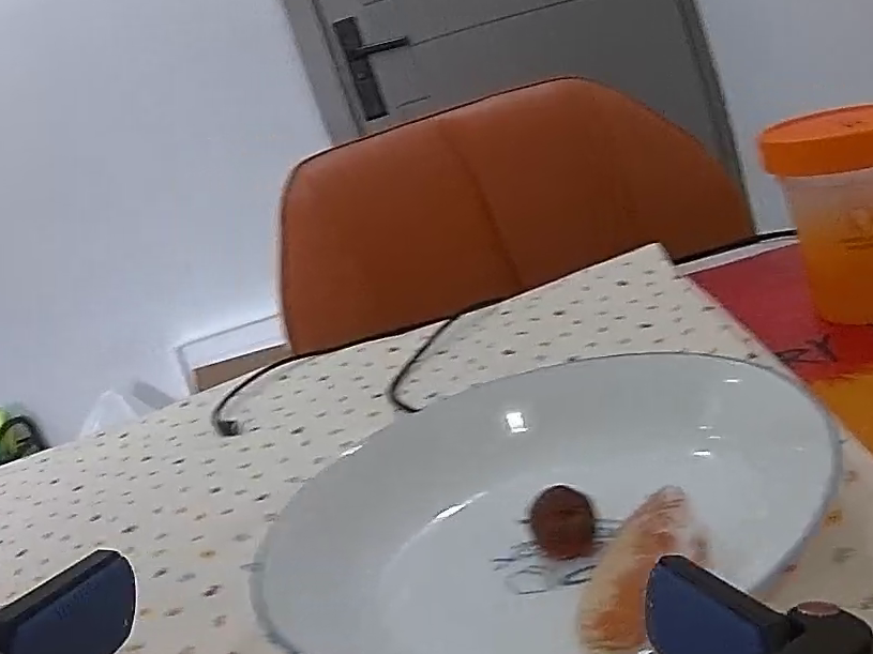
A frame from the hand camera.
Query: Hit the white plate near [737, 398] from its left side, as seen in the image: would it move toward the picture's middle?
Result: no
Query: If the robot shifts sideways to the camera's right, does it go away from or toward the white plate near [737, 398]?
Result: toward
